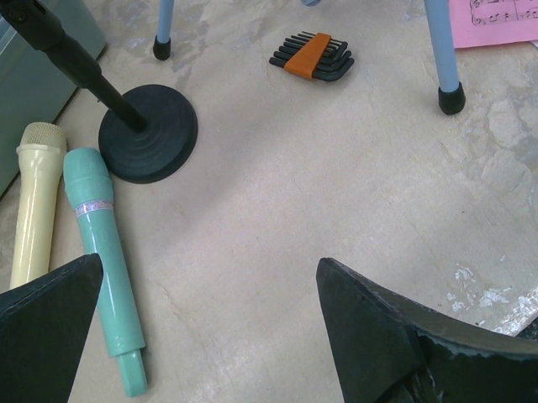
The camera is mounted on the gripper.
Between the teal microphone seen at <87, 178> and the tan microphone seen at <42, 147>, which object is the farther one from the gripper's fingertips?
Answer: tan microphone
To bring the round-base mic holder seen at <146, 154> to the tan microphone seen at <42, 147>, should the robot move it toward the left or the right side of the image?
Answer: left
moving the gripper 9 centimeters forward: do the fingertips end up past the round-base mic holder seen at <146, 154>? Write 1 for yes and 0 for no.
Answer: 0
